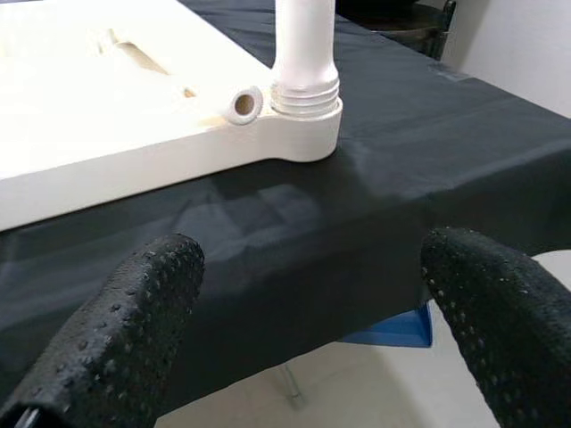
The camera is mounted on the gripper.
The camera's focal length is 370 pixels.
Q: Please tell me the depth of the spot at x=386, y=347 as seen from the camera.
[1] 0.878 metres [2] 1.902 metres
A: 1
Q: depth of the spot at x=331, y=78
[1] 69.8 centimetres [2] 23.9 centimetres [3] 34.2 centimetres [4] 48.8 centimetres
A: 2
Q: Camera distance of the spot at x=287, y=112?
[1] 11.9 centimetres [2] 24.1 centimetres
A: 2
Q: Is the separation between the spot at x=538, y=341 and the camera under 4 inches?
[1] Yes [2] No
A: 1
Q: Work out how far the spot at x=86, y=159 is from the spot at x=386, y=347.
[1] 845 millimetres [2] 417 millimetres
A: 1
